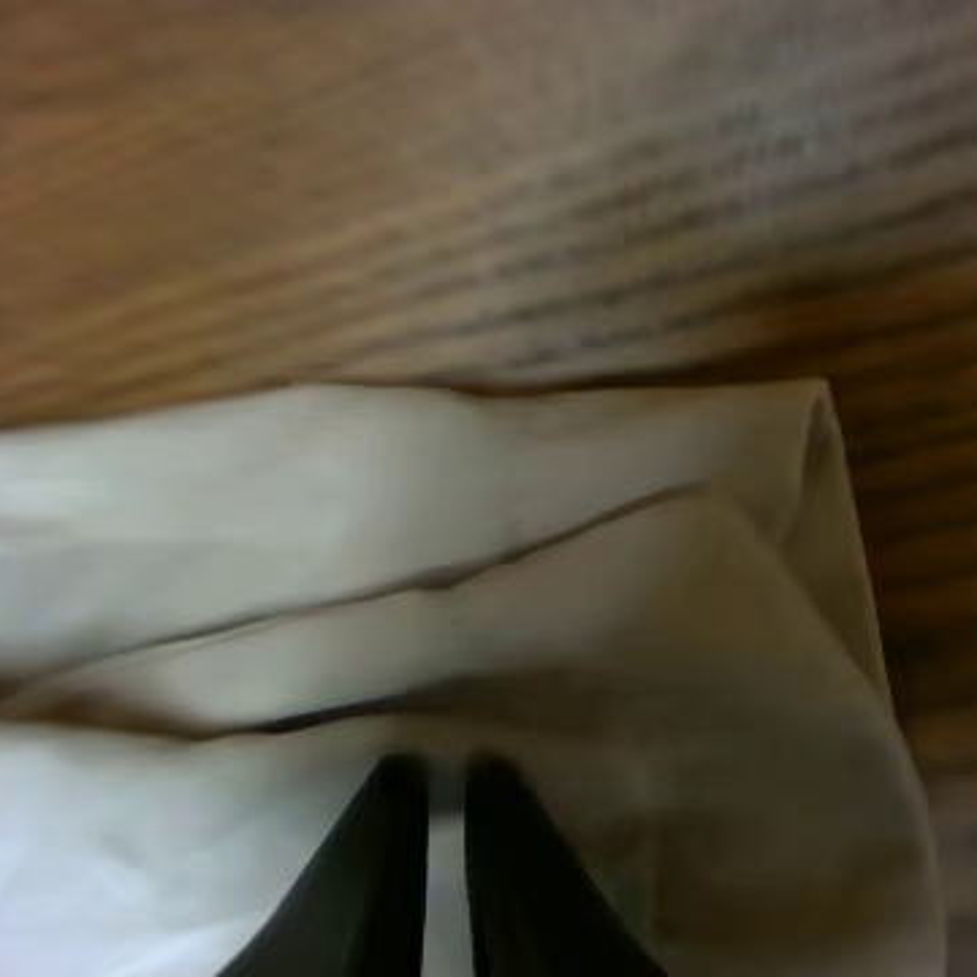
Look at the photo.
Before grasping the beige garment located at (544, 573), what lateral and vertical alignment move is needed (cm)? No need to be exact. Right: 1 cm, then up: 2 cm.
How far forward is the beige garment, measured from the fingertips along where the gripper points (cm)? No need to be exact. 1 cm.
